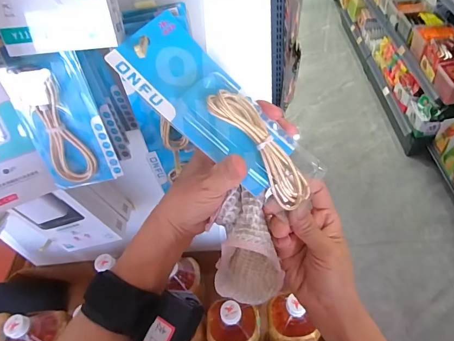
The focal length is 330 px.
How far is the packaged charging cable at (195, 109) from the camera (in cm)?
27.2
